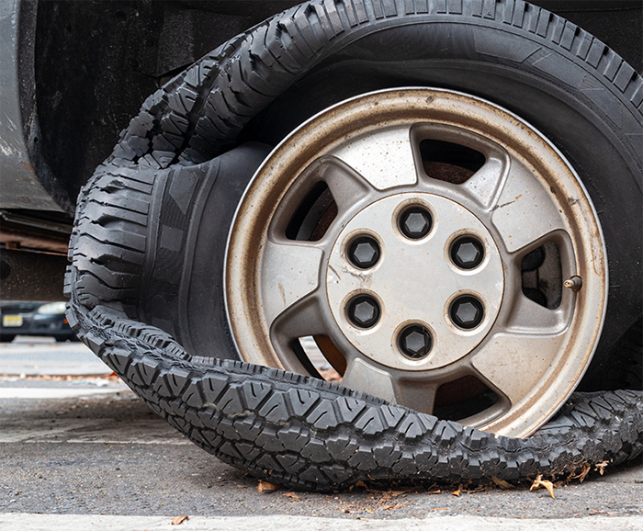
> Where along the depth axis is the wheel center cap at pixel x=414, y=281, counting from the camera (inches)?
I'd say 41.9 inches.
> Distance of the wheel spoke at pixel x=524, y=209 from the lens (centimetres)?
Approximately 107.5 centimetres.
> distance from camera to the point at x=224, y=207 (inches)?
45.1 inches, roughly.
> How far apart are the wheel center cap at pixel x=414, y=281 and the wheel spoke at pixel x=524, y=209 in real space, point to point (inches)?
Straight line: 6.1 inches.
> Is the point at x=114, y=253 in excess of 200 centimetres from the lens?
No
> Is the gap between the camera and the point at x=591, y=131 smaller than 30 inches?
No
